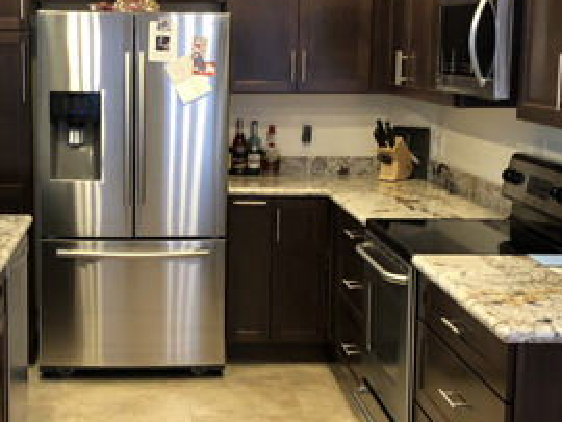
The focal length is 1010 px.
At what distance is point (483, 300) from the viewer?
9.00ft

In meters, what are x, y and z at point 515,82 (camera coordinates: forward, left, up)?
(3.34, -0.75, 0.42)

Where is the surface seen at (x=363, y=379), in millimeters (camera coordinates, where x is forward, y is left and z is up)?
(4141, -328, -682)

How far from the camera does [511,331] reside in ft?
8.05

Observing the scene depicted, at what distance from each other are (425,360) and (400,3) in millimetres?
2060

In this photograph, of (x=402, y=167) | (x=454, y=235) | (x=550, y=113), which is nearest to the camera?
(x=550, y=113)

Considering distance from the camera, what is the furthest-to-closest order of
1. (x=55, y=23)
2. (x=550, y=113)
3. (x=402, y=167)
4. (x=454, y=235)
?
(x=402, y=167), (x=55, y=23), (x=454, y=235), (x=550, y=113)

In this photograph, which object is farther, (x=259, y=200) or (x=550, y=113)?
(x=259, y=200)

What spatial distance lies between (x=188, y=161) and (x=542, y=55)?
1896 mm

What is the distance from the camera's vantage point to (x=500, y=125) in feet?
14.2

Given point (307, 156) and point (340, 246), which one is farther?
point (307, 156)

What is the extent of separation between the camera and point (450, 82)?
382 centimetres

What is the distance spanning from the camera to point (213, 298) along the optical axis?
186 inches

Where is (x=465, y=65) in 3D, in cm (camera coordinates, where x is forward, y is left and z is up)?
(365, -65, 52)

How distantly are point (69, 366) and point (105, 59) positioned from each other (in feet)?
4.72

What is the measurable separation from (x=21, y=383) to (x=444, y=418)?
1.56 metres

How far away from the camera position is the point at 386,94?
212 inches

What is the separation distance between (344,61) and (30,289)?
6.28 feet

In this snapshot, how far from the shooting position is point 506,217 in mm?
4186

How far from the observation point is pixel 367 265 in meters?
3.95

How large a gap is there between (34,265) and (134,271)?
490 mm

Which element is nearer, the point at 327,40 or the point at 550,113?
the point at 550,113

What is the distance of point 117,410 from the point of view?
4289 millimetres
